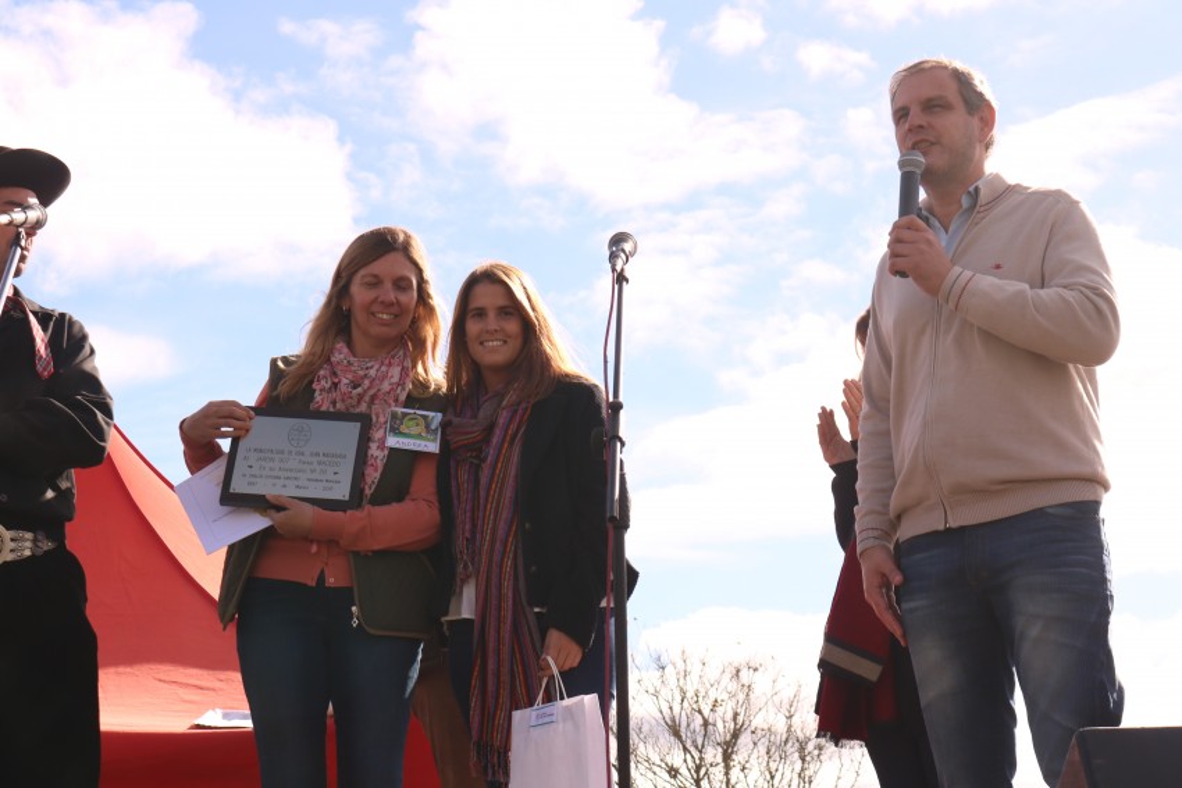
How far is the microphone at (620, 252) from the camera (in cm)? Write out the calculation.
Edge pixels: (621, 231), (621, 271)
Physical span across the view ≈ 9.6 cm
Span in pixels = 271 − 231 = 40 px
Focal length ≈ 1280 px
Depth = focal length × physical span ÷ span in pixels = 1280 × 9.6 ÷ 40 = 307.2 cm
